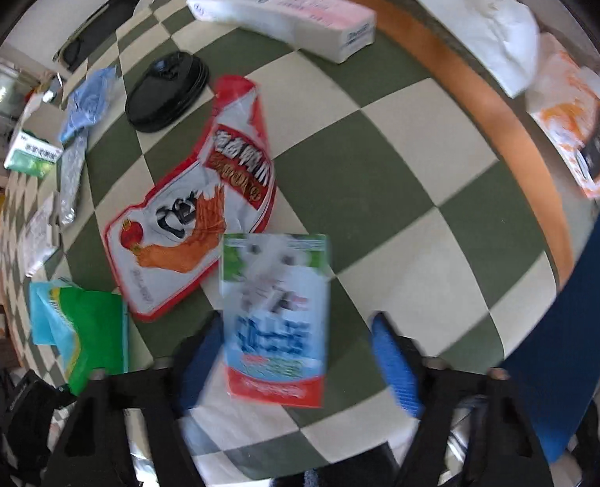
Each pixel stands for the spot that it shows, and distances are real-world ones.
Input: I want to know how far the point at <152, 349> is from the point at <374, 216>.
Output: approximately 17.2 cm
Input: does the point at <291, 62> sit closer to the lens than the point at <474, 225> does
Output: no
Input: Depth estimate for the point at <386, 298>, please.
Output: approximately 12.2 cm
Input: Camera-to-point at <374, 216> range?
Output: approximately 12.6 cm
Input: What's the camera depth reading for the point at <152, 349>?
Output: approximately 13.8 cm
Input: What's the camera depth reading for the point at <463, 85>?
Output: approximately 11.7 cm
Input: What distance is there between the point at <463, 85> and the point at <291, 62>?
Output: approximately 13.0 cm
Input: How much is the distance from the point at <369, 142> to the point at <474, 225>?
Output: approximately 8.1 cm
